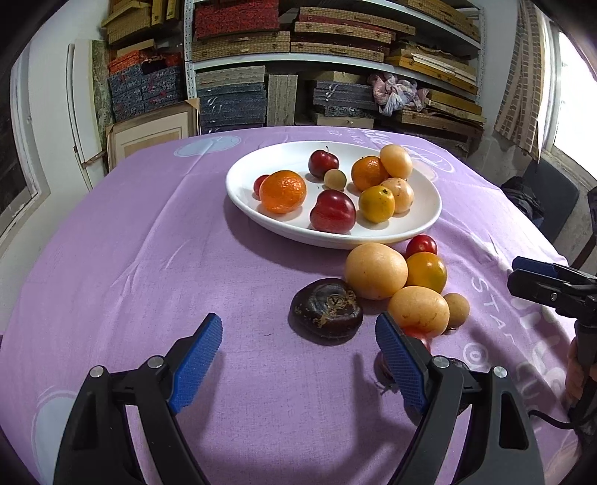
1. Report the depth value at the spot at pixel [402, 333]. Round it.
9 cm
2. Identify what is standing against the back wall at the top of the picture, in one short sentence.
It is a shelving unit stacked with boxes and other items.
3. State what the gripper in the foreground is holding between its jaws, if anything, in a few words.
Nothing; its jaws are open.
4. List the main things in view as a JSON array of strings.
["white plate", "orange fruits", "red fruits", "yellow fruit", "brown eggs or egg-shaped items", "dark round object", "purple tablecloth", "shelves with boxes", "curtain", "window", "black gripper with blue pads"]
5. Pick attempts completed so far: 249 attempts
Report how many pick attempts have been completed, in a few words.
249 attempts
